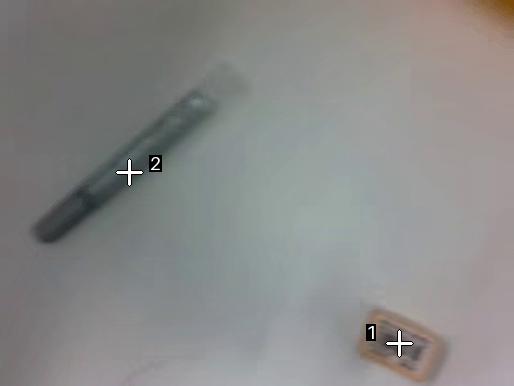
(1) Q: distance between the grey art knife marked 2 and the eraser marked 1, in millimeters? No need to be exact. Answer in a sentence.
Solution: A straight line from the grey art knife marked 2 to the eraser marked 1 would be 155 mm long.
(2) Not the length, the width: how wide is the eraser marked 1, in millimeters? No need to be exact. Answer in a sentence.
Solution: The eraser marked 1 is approximately 25 mm in width.
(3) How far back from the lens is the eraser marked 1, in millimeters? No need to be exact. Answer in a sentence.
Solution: Along the camera's viewing axis, the eraser marked 1 is 231 mm out.
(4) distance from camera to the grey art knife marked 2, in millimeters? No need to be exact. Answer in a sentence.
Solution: The distance from the camera to the grey art knife marked 2 comes out to 245 mm.
